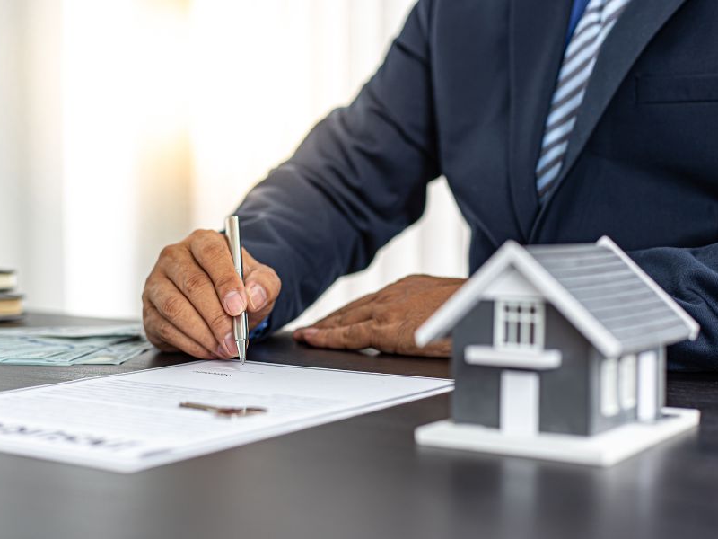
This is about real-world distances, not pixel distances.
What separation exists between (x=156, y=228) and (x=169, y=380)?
2.65 metres

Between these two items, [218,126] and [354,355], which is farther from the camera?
[218,126]

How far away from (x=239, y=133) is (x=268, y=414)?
2.74 metres

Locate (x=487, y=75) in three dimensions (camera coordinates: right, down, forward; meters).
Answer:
(0.21, -0.31, 1.55)

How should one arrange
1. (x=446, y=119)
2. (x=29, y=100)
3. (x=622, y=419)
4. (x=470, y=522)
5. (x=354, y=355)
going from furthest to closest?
(x=29, y=100), (x=446, y=119), (x=354, y=355), (x=622, y=419), (x=470, y=522)

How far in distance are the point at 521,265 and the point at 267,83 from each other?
2.80 metres

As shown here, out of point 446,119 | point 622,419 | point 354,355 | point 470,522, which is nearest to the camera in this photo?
point 470,522

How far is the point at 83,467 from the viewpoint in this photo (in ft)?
1.85

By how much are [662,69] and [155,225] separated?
8.03 ft

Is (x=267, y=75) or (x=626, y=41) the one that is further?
(x=267, y=75)

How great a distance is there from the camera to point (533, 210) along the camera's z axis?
4.75ft

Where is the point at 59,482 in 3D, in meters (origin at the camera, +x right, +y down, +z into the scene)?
(-0.17, 0.12, 0.53)

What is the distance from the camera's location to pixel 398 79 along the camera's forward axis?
171 centimetres

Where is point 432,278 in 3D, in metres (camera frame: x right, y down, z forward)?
(0.10, 0.01, 1.31)

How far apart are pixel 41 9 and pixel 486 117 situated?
2.04 metres

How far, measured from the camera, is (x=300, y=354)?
3.82 feet

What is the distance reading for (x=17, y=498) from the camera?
0.50m

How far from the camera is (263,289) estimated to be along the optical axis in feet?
4.10

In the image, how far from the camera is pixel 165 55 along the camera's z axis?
136 inches

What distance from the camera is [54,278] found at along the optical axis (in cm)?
320

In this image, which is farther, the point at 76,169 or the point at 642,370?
the point at 76,169

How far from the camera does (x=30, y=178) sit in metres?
3.06

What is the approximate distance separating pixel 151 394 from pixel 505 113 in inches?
34.8
